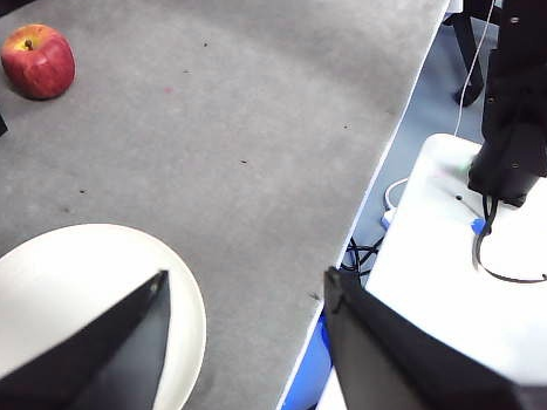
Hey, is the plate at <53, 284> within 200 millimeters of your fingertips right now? no
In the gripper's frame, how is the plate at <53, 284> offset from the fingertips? left by 169 millimeters, down by 177 millimeters, forward by 289 millimeters
